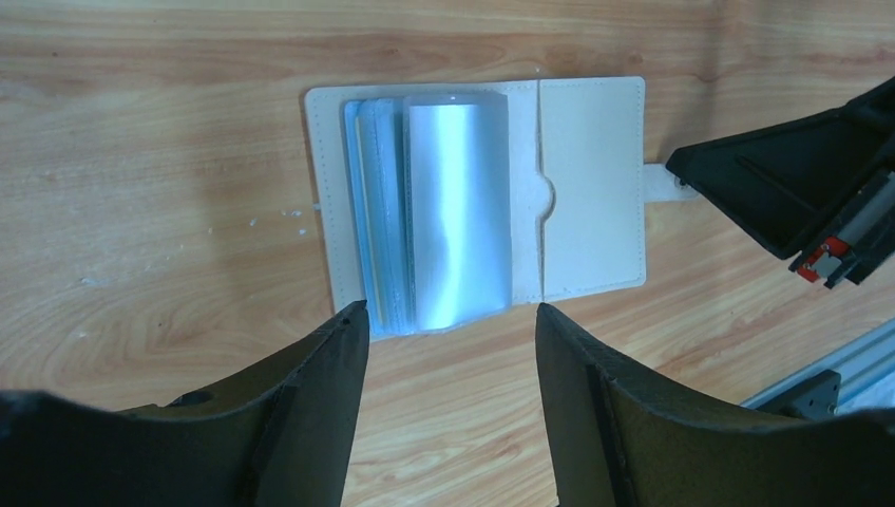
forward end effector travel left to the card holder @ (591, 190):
93 millimetres
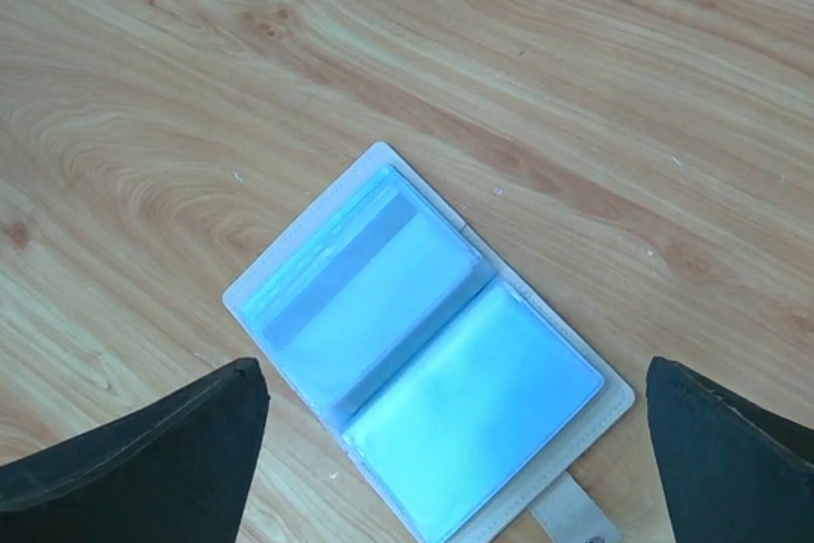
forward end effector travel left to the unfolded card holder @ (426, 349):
75 millimetres
